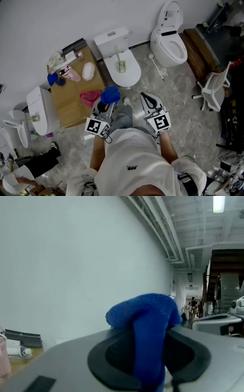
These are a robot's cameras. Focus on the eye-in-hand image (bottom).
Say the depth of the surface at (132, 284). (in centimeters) Roughly 135.5 cm.
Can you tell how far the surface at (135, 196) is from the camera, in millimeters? Roughly 942 mm.
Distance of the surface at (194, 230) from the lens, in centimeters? Roughly 130.5 cm.
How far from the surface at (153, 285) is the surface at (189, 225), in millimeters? Roughly 1639 mm.
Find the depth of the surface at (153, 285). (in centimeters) Roughly 186.9 cm.
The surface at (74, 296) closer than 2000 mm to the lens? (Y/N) Y.
